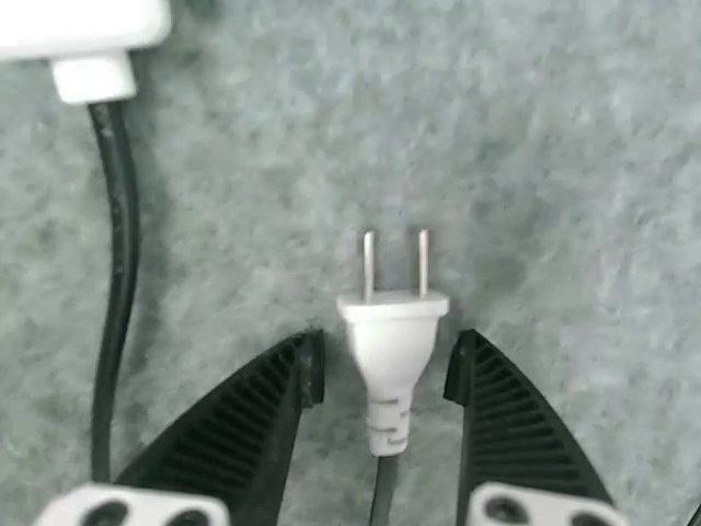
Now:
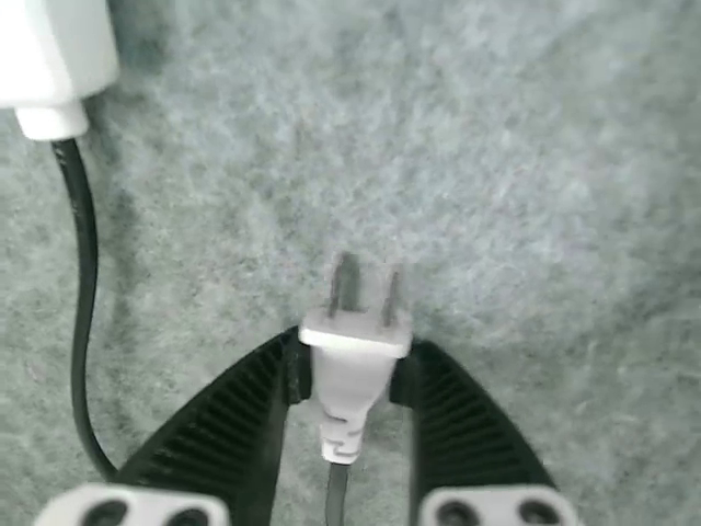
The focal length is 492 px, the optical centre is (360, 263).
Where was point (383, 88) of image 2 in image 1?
[437, 33]
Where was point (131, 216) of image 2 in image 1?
[174, 201]
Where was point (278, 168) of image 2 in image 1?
[335, 126]
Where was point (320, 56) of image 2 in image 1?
[378, 7]
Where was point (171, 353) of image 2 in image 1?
[211, 365]
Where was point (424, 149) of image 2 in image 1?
[470, 91]
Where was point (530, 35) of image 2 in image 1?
out of view
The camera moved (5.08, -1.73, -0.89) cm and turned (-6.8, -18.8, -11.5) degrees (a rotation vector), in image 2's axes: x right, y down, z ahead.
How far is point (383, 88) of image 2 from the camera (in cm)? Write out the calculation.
In image 1: (437, 33)
Lens distortion: small
With the camera's turn undone = (437, 33) rotated by (6.8, 18.8, 11.5) degrees = (694, -39)
Disparity in x = 694 - 383 = 311 px
Pixels from centre = 694 - 360 = 334 px
Depth = (focal length * move right - pixels from centre * move ahead) / disparity = (492 * 5.08 - 334 * (-0.89)) / 311 = (2499.36 - (-297.26)) / 311 = 2796.62 / 311 = 9.0 cm
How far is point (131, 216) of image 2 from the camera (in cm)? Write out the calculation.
In image 1: (174, 201)
Lens distortion: small
With the camera's turn undone = (174, 201) rotated by (6.8, 18.8, 11.5) degrees = (361, 127)
Disparity in x = 361 - 131 = 230 px
Pixels from centre = 361 - 360 = 1 px
Depth = (focal length * move right - pixels from centre * move ahead) / disparity = (492 * 5.08 - 1 * (-0.89)) / 230 = (2499.36 - (-0.89)) / 230 = 2500.25 / 230 = 10.9 cm
